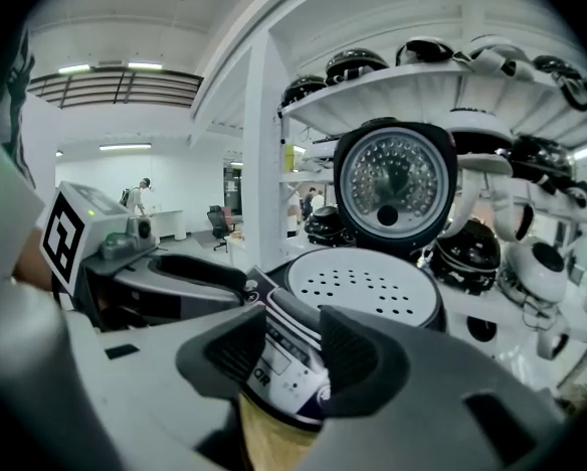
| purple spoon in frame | No |
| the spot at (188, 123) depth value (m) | 2.3 |
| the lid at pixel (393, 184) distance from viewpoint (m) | 0.3 |
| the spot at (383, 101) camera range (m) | 0.5 |
